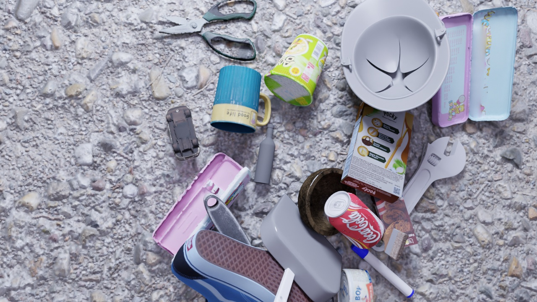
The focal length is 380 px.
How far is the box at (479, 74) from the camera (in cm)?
73.1
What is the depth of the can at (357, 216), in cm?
66.5
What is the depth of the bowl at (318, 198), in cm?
70.4
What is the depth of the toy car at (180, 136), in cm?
71.1
